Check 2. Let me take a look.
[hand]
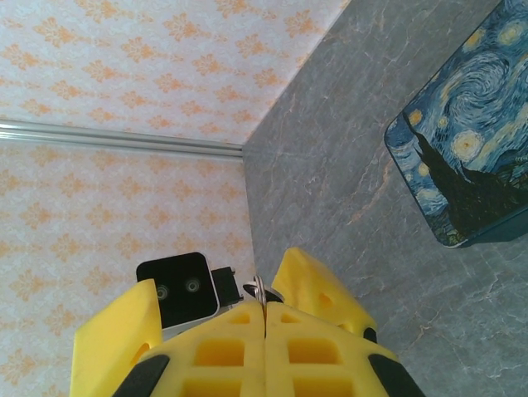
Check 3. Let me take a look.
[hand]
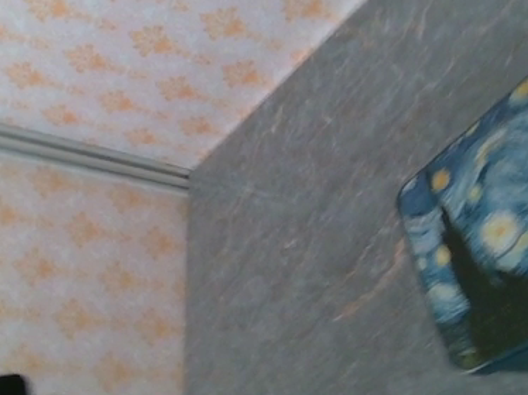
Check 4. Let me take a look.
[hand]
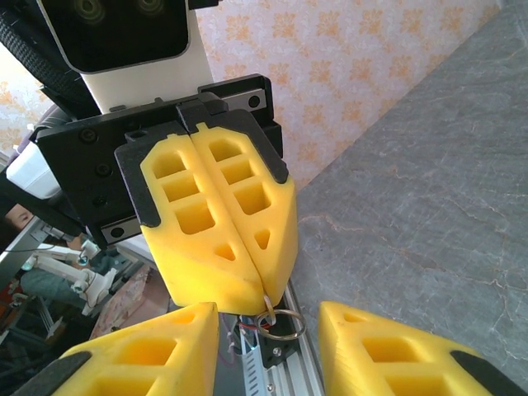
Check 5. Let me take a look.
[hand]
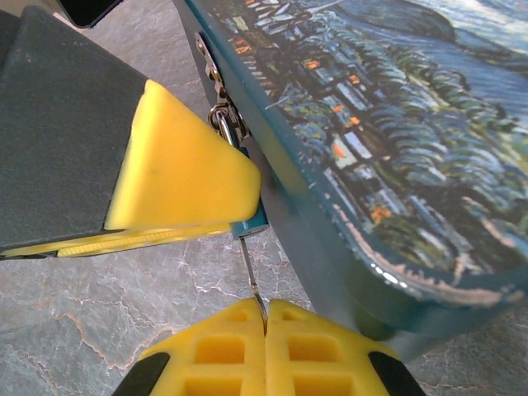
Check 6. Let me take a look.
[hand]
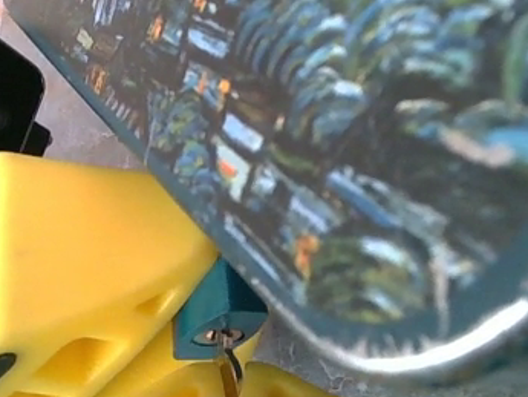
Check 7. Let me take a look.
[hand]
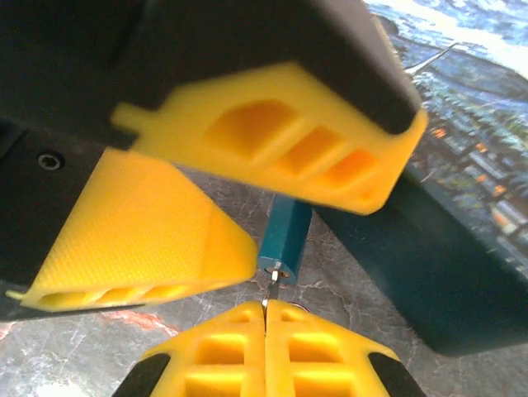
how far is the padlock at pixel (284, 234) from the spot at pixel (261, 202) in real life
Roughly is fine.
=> Around 2in.
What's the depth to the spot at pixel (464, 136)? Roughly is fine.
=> About 3in from the camera.
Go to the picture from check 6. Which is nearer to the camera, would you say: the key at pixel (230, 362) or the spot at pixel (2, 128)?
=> The key at pixel (230, 362).
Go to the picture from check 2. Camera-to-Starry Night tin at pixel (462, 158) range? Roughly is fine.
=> Approximately 9in.
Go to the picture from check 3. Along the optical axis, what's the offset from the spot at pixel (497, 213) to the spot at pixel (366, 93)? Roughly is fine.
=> Roughly 10in farther from the camera.
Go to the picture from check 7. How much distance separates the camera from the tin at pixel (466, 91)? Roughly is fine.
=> 4in from the camera.
